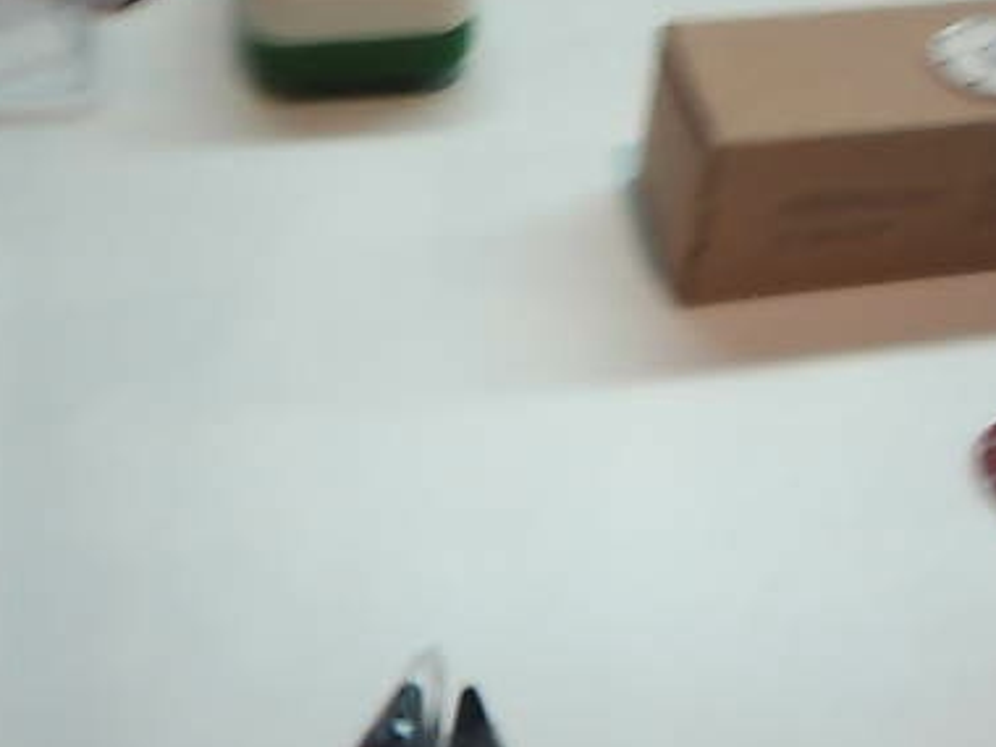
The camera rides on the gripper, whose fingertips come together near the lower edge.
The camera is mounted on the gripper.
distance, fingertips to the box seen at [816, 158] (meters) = 0.286
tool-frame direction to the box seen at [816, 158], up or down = down
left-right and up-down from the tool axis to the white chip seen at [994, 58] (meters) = right: 0.148, then down: 0.048
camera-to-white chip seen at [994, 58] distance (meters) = 0.379
